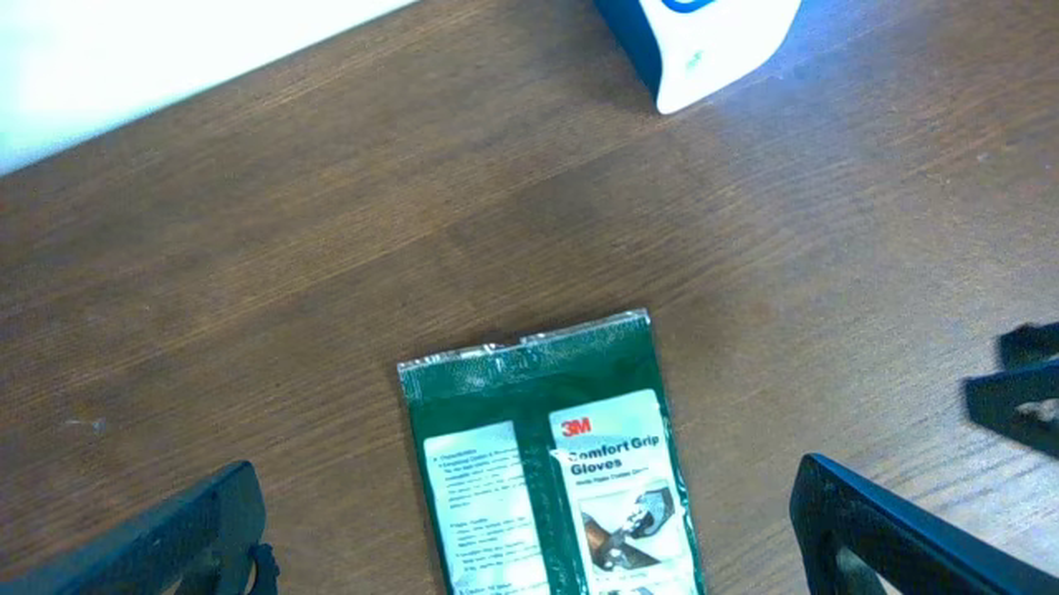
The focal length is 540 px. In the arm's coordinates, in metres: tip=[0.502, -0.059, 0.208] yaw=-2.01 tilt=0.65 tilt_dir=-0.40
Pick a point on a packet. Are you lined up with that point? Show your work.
Packet: at (556, 490)
Going straight down, the gripper lands at: (538, 430)
Error right in the image ≈ 0.010 m
Error up in the image ≈ -0.031 m
Image right, in the arm's axes = (cos(yaw), sin(yaw)) = (cos(-2.01), sin(-2.01)) = (-0.425, -0.905)
Image up, in the arm's axes = (-sin(yaw), cos(yaw)) = (0.905, -0.425)
Move = error right × image right + error up × image up = 0.010 × (-0.425, -0.905) + (-0.031) × (0.905, -0.425) = (-0.032, 0.004) m
New position = tip + move = (0.502, -0.059) + (-0.032, 0.004) = (0.470, -0.055) m
Length of the move = √((-0.032)² + 0.004²) = 0.032 m
Lined up (within 0.02 m)? 0.032 ≥ 0.02, so no
